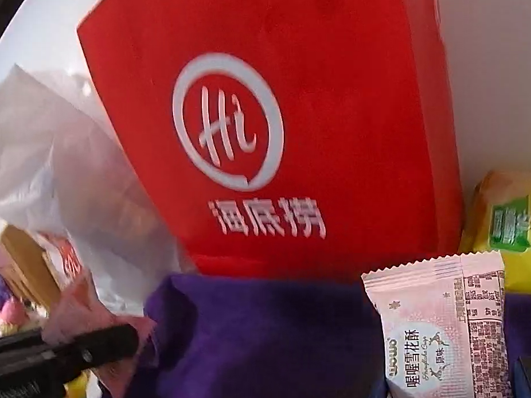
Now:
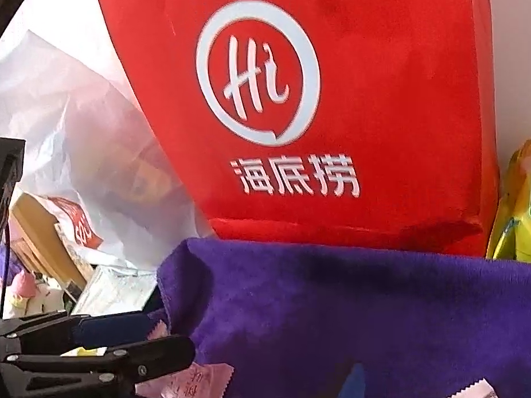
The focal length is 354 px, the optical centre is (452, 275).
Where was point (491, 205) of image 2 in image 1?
[453, 237]
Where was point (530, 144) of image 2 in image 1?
[491, 175]
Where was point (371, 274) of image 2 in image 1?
[342, 308]
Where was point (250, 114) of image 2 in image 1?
[223, 161]
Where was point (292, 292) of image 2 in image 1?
[270, 325]
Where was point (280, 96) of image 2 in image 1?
[249, 144]
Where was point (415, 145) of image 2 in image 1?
[373, 188]
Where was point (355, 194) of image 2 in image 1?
[321, 234]
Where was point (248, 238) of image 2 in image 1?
[228, 274]
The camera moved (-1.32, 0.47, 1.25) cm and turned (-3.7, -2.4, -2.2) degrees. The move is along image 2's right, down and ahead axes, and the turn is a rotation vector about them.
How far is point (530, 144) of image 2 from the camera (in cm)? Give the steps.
In image 1: (491, 175)
Lens distortion: too large to triangulate
Depth by eye: about 25.6 cm
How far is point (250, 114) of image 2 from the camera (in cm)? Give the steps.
In image 1: (223, 161)
Lens distortion: too large to triangulate
Depth by eye: about 15.3 cm
